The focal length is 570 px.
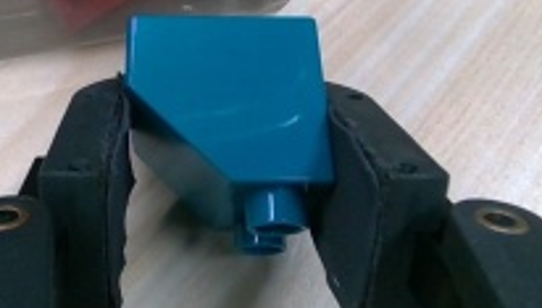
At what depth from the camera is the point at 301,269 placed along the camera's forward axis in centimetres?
12.1

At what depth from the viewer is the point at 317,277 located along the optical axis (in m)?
0.12

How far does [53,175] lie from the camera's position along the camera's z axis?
70 mm

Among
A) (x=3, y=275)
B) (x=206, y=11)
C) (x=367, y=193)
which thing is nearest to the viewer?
(x=3, y=275)

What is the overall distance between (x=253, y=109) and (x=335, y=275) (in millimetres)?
28

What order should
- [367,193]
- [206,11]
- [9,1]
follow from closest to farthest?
[367,193]
[9,1]
[206,11]

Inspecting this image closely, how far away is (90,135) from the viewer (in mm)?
78

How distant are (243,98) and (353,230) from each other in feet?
0.08

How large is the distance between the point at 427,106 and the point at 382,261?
0.233ft

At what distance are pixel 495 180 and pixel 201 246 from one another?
67mm

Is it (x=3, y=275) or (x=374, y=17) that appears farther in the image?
(x=374, y=17)

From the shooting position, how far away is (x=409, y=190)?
0.08 meters

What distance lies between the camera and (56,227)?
7.2cm

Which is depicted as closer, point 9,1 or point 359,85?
point 9,1

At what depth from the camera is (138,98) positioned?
0.285ft

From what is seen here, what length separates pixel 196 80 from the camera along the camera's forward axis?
0.289ft

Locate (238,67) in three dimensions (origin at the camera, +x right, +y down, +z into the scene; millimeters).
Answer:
(-5, -14, 90)

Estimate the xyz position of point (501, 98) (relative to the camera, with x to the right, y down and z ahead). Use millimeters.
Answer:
(54, -14, 147)

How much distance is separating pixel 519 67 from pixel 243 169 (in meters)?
0.10

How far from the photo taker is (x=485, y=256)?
7.0 cm

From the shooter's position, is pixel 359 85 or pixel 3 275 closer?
pixel 3 275

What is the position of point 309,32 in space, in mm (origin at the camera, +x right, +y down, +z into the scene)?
(6, -20, 96)

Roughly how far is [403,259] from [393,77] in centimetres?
7.2
